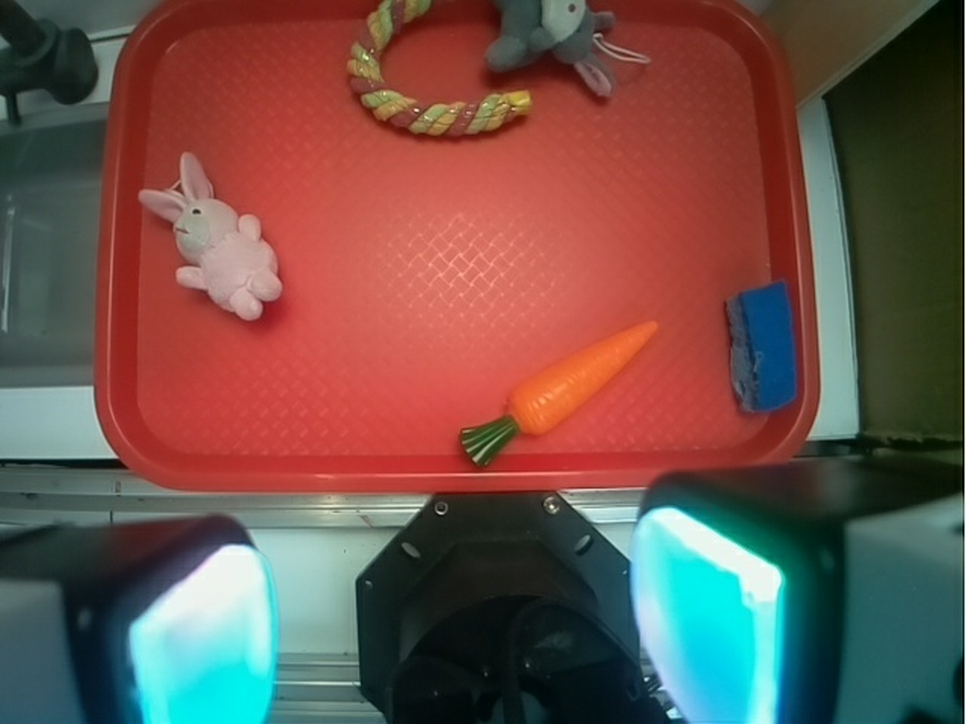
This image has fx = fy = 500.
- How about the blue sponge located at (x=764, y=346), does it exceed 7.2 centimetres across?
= No
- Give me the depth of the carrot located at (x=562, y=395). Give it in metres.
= 0.263
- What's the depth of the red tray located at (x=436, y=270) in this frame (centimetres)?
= 28.0
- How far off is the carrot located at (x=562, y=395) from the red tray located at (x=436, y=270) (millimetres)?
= 98
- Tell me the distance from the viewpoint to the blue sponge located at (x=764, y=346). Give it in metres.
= 0.262
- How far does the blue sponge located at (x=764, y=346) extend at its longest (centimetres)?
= 6.7
